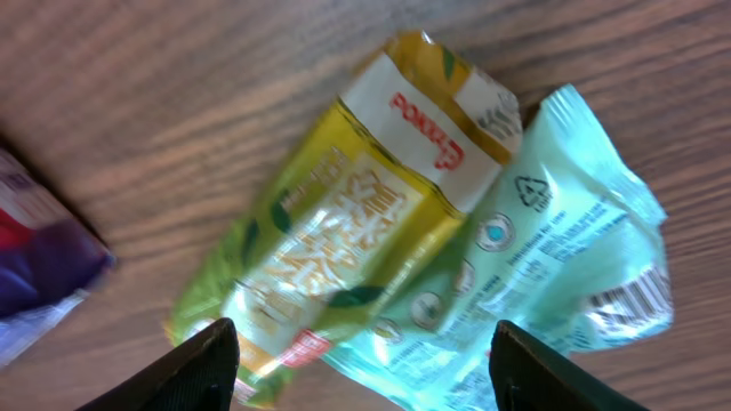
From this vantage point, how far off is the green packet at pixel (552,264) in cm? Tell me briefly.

Close to 11.5 centimetres.

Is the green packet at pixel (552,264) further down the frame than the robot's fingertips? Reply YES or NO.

NO.

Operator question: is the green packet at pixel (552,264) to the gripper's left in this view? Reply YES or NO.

NO

